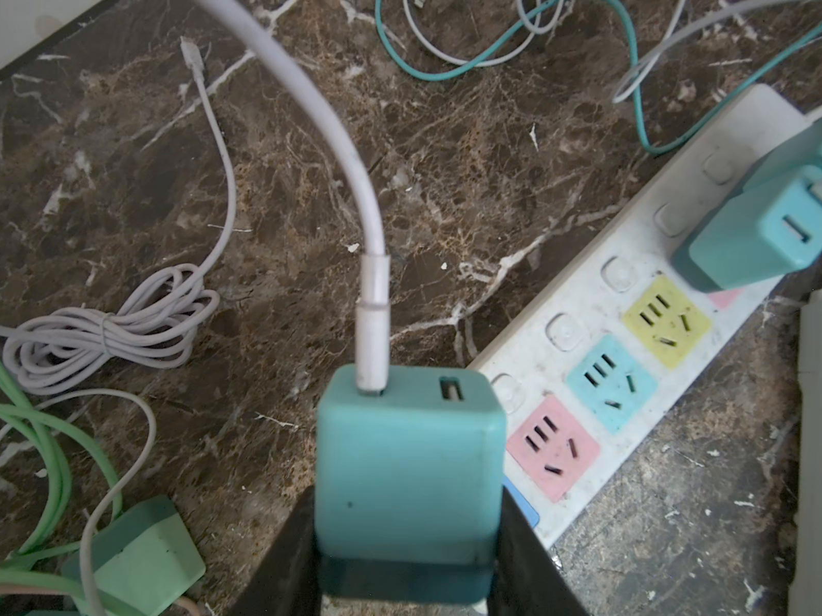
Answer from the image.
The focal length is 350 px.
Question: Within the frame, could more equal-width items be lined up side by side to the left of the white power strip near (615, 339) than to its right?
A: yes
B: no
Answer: A

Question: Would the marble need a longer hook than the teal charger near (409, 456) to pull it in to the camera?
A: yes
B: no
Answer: A

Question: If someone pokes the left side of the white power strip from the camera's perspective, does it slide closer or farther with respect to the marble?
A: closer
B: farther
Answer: B

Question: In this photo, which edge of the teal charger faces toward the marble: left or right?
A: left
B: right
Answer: A

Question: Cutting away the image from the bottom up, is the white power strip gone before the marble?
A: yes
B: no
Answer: A

